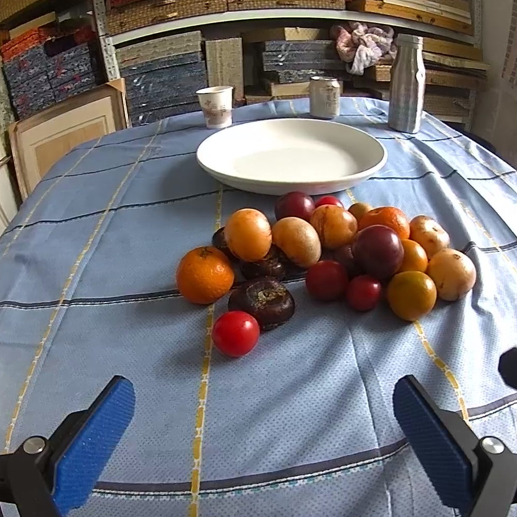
Prompt: I'm about to grab the orange near <203, 271>. How wide is it? Reply in plain English.
Response: The orange near <203, 271> measures 4.5 cm across.

Prompt: How far is the orange near <203, 271> away from the paper cup near <215, 100>? Reply in plain English.
Response: The distance of the orange near <203, 271> from the paper cup near <215, 100> is about 47.7 cm.

Prompt: Would you say the paper cup near <215, 100> or the white plate near <280, 155> is farther from the camera? Reply in plain English.
Response: Seen from the camera, of the paper cup near <215, 100> and the white plate near <280, 155> the further one is the paper cup.

Prompt: Kindly provide the distance between the white plate near <280, 155> and the can near <325, 91>. Reply in plain English.
Response: The can near <325, 91> lies at a distance from the white plate near <280, 155> of about 25.6 cm.

Prompt: I need the width of the red tomato near <235, 334>. Reply in plain English.
Response: Measured across, the red tomato near <235, 334> comes to 3.0 cm.

Prompt: Identify whichever of the silver bottle near <405, 109> and the red tomato near <235, 334> lies farther from the camera. Reply in plain English.
Response: Between the silver bottle near <405, 109> and the red tomato near <235, 334>, the one lying at greater depth is the silver bottle.

Prompt: From this vantage point, how far off is the orange near <203, 271>? Reply in plain English.
Response: Looking through the camera, the orange near <203, 271> is about 23.3 cm away.

